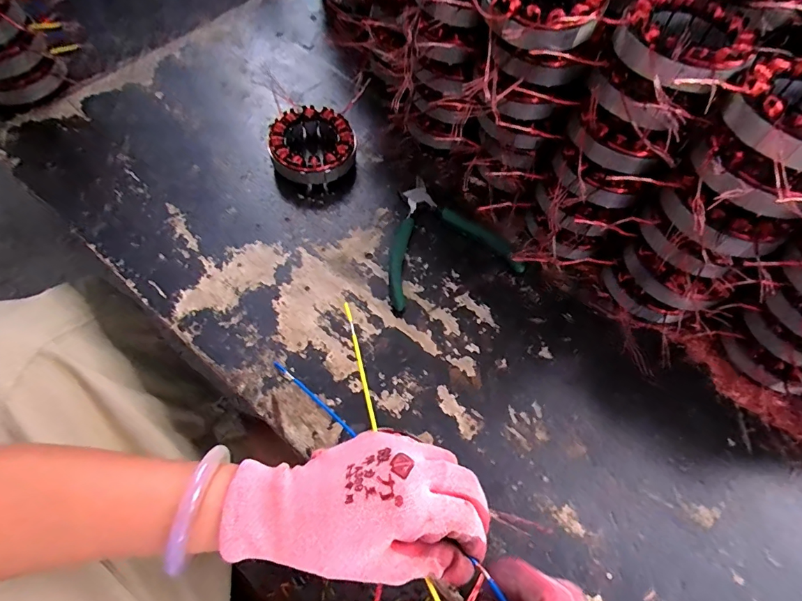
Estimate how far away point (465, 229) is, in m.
0.413
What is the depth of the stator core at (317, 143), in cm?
44.7
